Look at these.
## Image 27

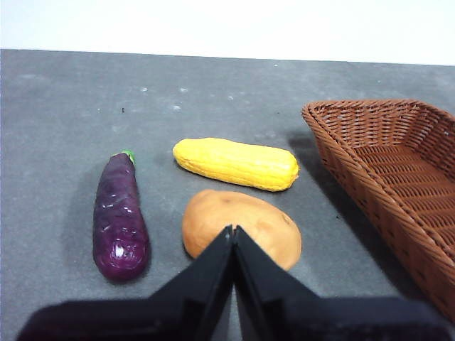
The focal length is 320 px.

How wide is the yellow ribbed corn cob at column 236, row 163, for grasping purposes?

About 4.4 centimeters

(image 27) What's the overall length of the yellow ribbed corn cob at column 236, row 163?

About 13.7 centimeters

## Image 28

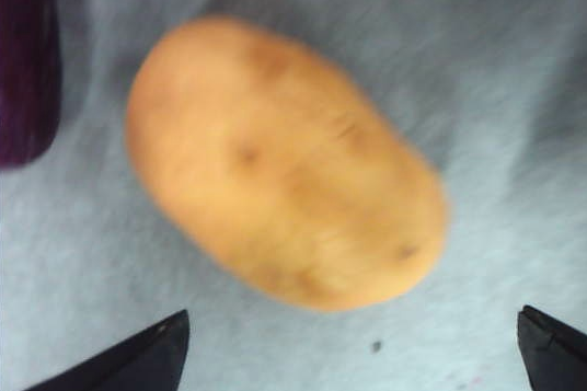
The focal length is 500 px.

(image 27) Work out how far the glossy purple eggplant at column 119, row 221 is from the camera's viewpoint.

About 24.2 centimeters

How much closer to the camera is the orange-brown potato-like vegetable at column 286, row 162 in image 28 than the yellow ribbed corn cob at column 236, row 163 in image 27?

20.7 centimeters

